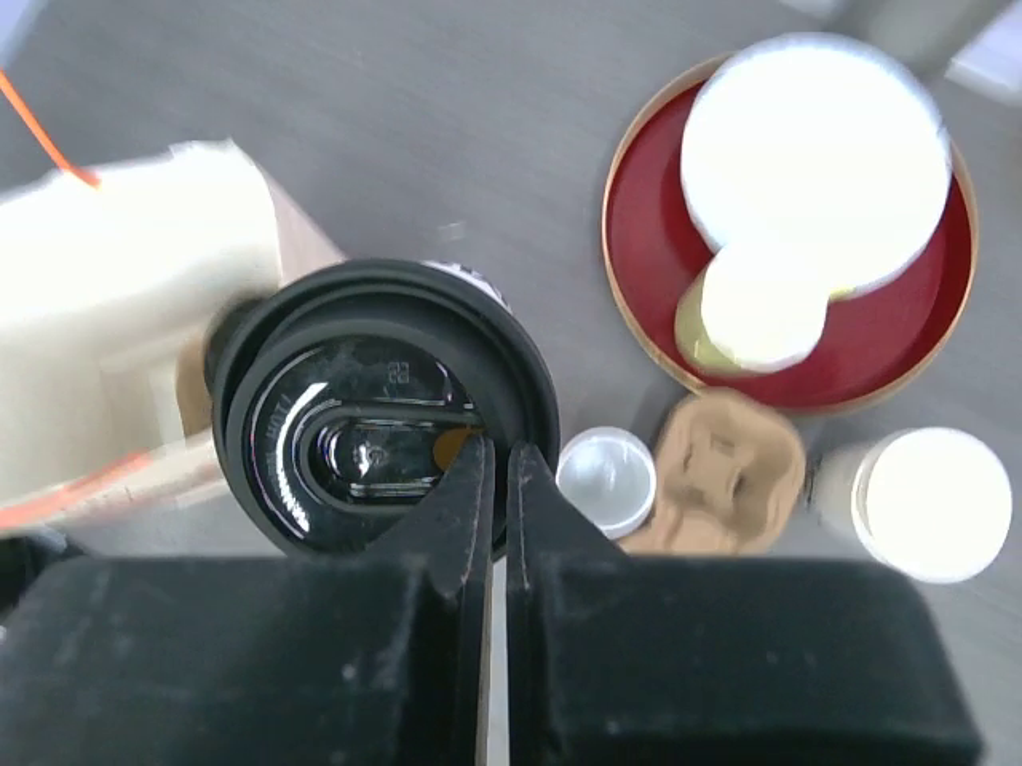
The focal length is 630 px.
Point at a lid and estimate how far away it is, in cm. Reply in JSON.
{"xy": [938, 487], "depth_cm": 38.1}
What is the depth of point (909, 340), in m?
0.507
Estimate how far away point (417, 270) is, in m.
0.147
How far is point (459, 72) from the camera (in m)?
0.546
